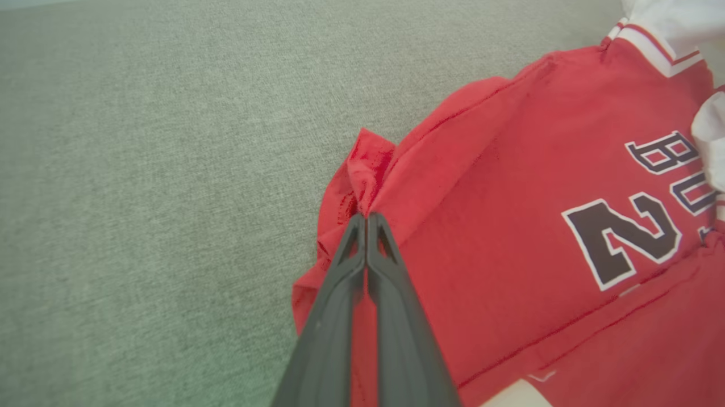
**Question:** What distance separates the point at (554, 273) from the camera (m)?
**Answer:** about 0.132 meters

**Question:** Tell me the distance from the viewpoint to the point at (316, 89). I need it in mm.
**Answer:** about 164 millimeters

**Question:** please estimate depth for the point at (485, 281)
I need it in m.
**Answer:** about 0.125 meters

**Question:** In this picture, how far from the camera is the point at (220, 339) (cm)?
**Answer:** about 9.9 centimeters

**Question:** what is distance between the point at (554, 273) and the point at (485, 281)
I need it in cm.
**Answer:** about 3.9 centimeters

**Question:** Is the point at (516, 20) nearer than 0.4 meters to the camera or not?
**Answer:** yep

